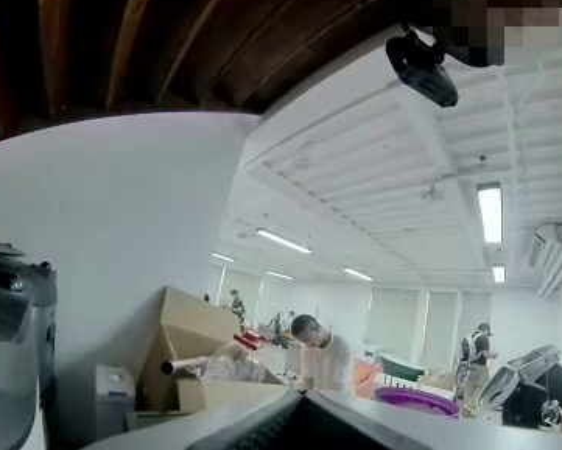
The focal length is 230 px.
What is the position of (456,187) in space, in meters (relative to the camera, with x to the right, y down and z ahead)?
(1.448, -0.373, 1.700)

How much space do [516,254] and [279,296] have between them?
4.98 metres

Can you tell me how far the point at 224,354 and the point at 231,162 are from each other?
4.214ft

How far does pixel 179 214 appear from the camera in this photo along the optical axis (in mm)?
1403

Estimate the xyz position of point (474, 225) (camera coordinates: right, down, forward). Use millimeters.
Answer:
(2124, -92, 2164)

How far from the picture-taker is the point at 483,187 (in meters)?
1.44

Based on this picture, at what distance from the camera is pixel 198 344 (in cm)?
118.5

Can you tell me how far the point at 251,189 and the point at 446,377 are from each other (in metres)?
5.03

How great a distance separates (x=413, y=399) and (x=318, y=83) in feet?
4.88

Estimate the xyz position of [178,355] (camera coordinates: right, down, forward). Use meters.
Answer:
(-0.563, 0.670, 1.077)

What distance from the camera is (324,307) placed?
17.478 ft

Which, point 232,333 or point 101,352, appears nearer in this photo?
point 101,352

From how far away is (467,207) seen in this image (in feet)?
6.43

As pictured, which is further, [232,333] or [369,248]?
[369,248]

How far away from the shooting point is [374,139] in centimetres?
187.1

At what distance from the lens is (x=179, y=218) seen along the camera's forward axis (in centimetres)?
139.9

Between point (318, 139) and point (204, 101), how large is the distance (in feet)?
3.25

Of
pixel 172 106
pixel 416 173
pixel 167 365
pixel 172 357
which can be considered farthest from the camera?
pixel 416 173

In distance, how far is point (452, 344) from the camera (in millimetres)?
3768

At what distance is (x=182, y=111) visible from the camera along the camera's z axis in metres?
1.40

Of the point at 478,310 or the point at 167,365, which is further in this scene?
the point at 478,310

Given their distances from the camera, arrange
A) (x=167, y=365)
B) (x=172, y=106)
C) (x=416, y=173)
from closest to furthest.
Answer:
(x=167, y=365), (x=172, y=106), (x=416, y=173)

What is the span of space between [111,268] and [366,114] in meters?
1.92
